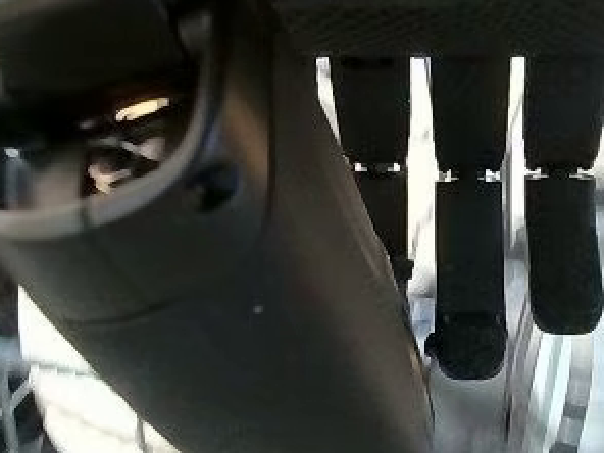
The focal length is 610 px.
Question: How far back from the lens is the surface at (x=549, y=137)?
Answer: About 4.9 in from the camera.

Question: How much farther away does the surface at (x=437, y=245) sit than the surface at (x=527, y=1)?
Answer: 2.8 in.

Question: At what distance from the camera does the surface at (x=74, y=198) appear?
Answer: Approximately 2.2 in.

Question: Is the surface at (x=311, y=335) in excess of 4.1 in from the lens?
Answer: no

